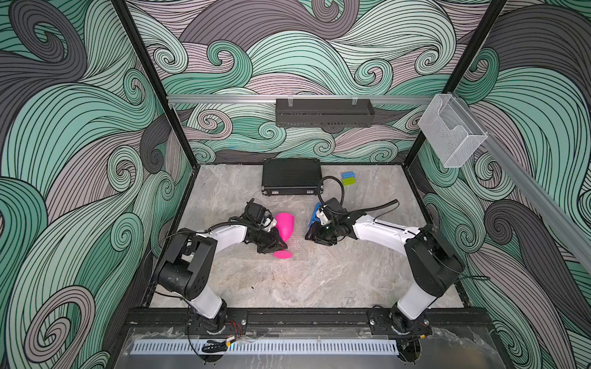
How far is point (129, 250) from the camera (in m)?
0.78
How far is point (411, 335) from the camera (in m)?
0.72
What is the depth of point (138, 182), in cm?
83.6
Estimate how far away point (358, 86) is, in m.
0.95
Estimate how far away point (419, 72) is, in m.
0.90
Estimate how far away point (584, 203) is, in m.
0.52
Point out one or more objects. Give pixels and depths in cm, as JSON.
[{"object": "white slotted cable duct", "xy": [234, 347], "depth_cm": 71.1}, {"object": "black hard case", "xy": [296, 172], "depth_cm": 120.3}]
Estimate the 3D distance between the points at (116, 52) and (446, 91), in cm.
123.4
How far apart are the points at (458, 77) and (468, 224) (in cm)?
57.7
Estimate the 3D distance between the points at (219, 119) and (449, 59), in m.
1.00
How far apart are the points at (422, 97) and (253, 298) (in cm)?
107.8
